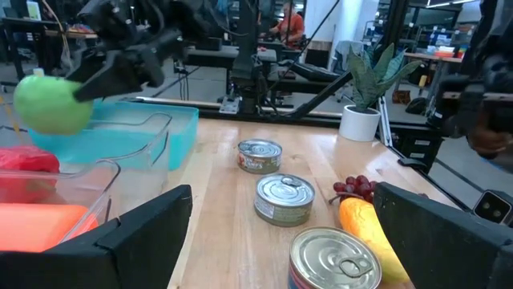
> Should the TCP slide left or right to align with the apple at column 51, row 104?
Left.
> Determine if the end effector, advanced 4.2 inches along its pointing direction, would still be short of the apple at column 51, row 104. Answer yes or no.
Yes.
